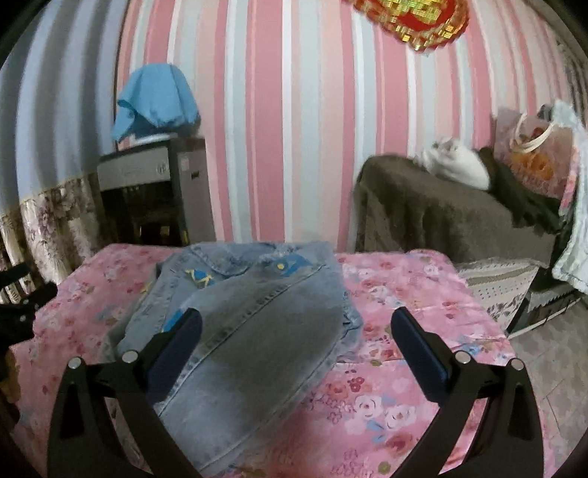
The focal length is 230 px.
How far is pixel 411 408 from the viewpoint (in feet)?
0.598

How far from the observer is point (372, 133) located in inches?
32.44

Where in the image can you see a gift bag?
[534,160]

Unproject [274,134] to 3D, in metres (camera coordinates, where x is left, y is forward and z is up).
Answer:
(0.079, 0.845, 0.417)

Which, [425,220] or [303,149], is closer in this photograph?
[425,220]

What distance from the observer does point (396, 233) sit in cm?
56.2

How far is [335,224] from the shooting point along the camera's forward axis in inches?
39.43

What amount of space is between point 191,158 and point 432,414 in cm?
92.2

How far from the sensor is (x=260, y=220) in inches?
39.71

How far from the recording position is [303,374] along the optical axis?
0.187 m

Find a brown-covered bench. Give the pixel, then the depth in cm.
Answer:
[444, 212], 46.0 cm

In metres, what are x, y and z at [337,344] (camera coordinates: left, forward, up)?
(-0.047, 0.227, -0.113)

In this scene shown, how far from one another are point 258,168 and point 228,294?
0.756m

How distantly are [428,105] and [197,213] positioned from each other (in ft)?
3.521

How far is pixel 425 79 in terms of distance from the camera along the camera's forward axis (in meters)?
0.691

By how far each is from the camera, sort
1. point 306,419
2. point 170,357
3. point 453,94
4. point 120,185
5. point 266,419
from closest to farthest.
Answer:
point 170,357 → point 266,419 → point 306,419 → point 120,185 → point 453,94

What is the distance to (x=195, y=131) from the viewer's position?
820mm

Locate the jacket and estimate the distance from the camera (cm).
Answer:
(257,324), 21.9 cm

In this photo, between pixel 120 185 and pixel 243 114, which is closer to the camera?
pixel 120 185

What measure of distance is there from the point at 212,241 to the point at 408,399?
991 millimetres
